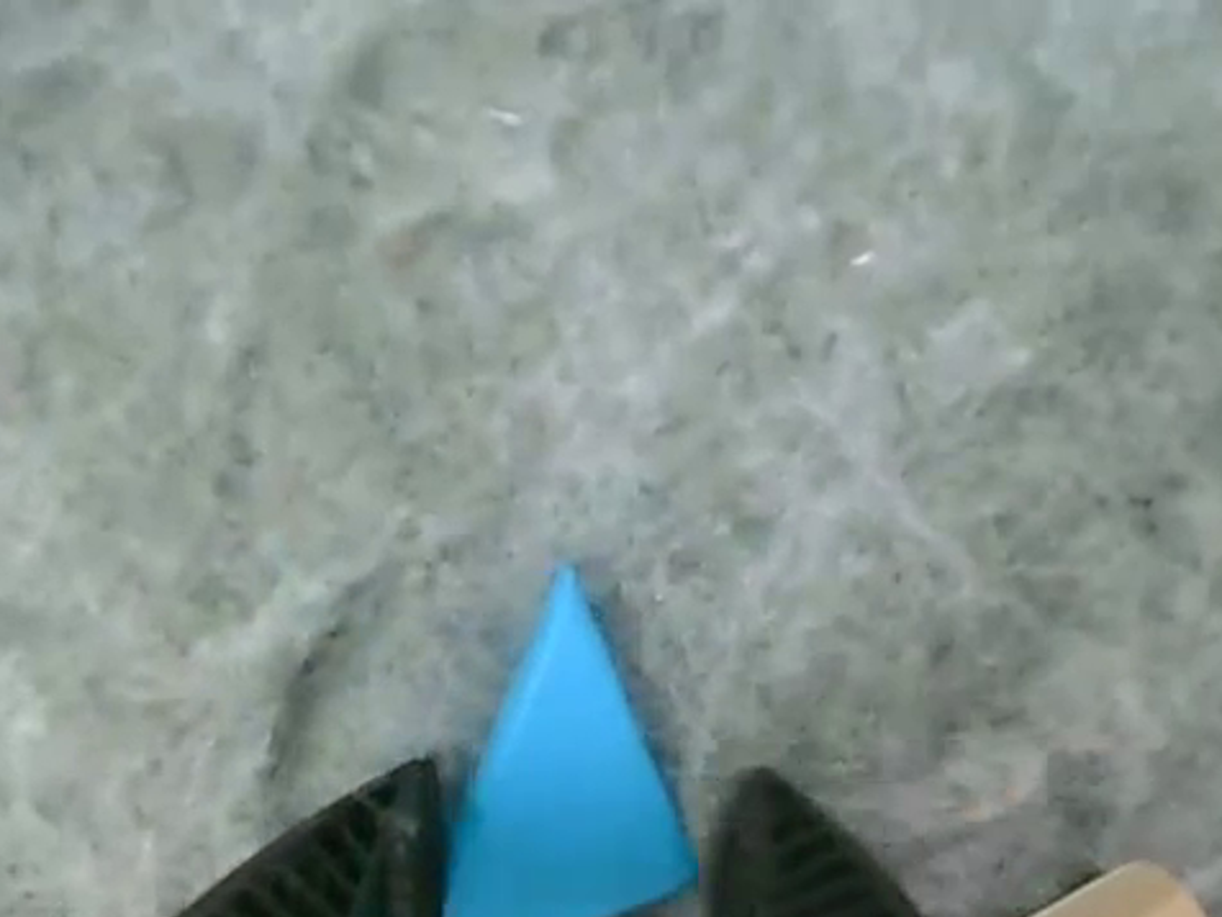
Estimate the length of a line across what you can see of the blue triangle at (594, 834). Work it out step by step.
Actual size ≈ 2.6 cm
Opposite edges: (467, 781), (694, 877)
Size in the image = √((694 - 467)² + (877 - 781)²) = 246 px
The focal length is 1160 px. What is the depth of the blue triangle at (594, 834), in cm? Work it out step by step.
Depth = focal length × actual size / size in the image = 1160 × 2.6 / 246 = 12.3 cm
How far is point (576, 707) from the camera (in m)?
0.116
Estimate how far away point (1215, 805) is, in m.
0.131
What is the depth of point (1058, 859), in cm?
13.1
